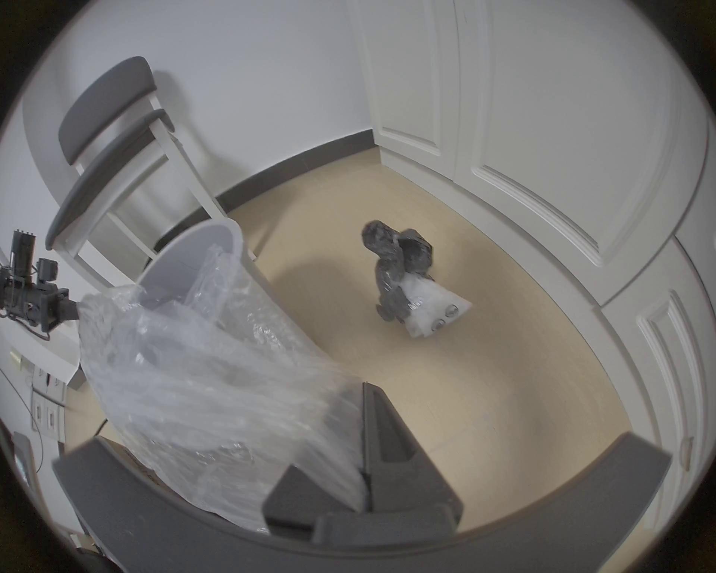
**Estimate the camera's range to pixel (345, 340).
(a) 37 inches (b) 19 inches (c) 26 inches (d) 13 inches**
d

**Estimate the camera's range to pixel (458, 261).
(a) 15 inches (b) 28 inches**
a

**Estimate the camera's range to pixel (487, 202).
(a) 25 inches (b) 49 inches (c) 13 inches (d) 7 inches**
c

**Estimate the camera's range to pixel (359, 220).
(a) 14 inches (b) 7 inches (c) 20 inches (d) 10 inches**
c

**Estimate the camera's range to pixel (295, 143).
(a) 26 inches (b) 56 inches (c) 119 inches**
a

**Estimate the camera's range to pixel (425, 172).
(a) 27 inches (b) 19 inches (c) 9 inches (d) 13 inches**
b

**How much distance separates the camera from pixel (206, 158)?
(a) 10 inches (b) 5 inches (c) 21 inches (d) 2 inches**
c

